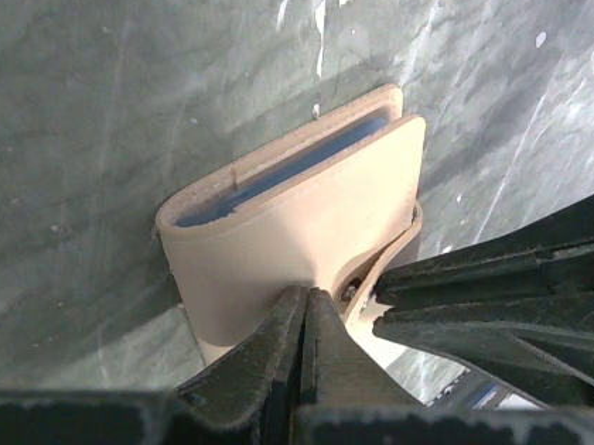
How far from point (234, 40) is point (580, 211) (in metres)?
0.100

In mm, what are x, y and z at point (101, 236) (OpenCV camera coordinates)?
(-41, 3, 119)

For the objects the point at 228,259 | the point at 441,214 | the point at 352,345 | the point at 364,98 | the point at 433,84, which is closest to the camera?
the point at 352,345

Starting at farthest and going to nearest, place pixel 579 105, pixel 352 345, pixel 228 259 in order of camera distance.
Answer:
pixel 579 105 > pixel 228 259 > pixel 352 345

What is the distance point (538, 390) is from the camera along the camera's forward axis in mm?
166

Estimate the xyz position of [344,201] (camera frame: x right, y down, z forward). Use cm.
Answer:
(1.2, -0.5, 14.1)

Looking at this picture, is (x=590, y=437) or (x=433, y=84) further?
(x=433, y=84)

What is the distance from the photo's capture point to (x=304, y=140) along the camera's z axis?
0.472 ft

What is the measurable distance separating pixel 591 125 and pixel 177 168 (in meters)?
0.258

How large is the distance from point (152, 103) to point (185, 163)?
17mm

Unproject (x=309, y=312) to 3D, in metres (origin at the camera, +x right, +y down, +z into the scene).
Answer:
(0.003, 0.020, 0.121)

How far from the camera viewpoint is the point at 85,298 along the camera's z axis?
12.4cm

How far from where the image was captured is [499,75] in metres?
0.200

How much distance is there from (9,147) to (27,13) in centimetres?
2.3

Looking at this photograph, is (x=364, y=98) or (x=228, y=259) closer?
(x=228, y=259)

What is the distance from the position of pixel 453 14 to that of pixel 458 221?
99 millimetres

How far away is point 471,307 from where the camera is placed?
14.8cm

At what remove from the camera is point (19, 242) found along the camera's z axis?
107 mm

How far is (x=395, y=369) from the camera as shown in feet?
0.891

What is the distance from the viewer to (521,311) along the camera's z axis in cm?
14.1

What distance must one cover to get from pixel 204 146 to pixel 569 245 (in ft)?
0.318

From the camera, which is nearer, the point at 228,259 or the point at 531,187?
the point at 228,259

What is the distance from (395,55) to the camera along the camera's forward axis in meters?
0.155
